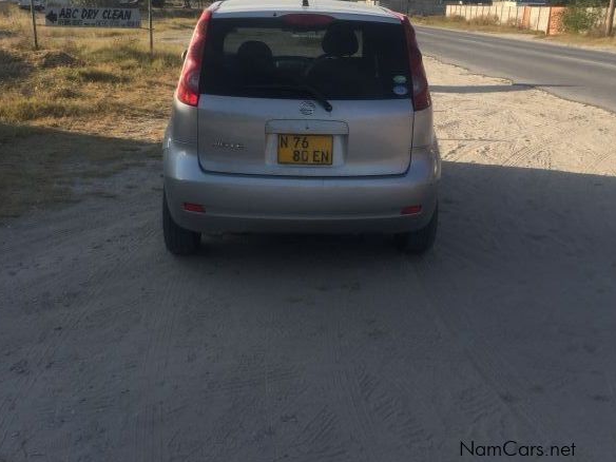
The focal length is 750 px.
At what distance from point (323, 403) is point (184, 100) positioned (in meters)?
2.16

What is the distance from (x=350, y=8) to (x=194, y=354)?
260cm

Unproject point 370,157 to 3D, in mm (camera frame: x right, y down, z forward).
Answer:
(389, -454, 4653)

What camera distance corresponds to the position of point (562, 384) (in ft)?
12.2

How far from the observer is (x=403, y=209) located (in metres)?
4.75

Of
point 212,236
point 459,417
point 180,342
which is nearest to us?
point 459,417

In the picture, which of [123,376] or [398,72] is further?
[398,72]

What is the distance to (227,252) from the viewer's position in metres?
5.48

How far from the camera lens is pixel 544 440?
3.23 m

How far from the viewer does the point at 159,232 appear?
5.90m

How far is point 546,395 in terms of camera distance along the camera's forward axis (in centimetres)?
360

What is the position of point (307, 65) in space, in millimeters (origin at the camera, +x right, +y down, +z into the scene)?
(-4, -1145, 5208)

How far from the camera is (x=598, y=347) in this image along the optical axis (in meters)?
4.11

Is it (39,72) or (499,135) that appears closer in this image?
(499,135)

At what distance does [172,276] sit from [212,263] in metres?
0.36

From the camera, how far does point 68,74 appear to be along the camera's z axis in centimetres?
1535

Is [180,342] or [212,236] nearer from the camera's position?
[180,342]

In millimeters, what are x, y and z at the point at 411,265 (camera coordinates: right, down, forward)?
(736, 243, 5322)

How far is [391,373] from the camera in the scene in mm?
3787

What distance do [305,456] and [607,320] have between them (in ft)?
7.49

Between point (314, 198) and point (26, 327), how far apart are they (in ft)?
5.97

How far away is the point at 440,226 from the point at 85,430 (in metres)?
3.68

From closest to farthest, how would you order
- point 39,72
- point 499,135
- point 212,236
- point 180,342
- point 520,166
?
point 180,342 < point 212,236 < point 520,166 < point 499,135 < point 39,72
